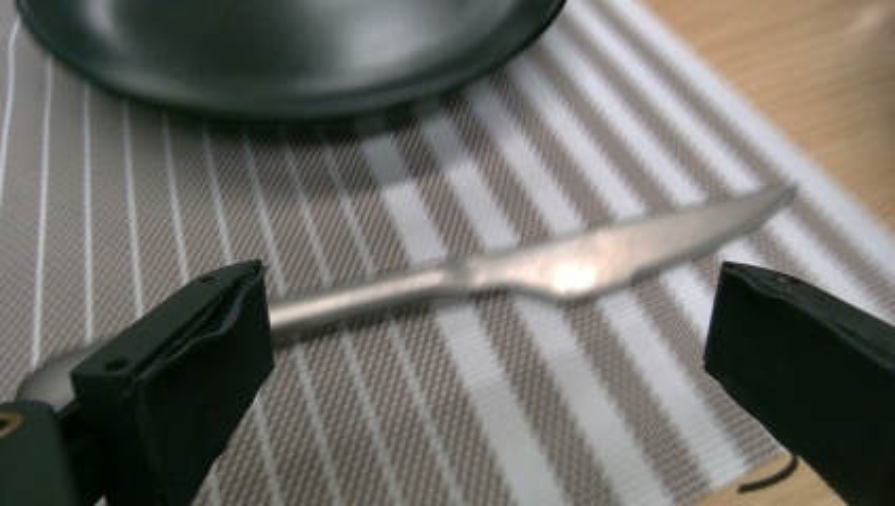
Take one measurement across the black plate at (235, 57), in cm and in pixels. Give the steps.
Real span ~ 13.7 cm
Opposite edges: (62, 60), (505, 60)
Apparent span = 505 - 62 = 443 px
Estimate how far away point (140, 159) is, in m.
0.155
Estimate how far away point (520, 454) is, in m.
0.111
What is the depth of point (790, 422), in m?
0.070
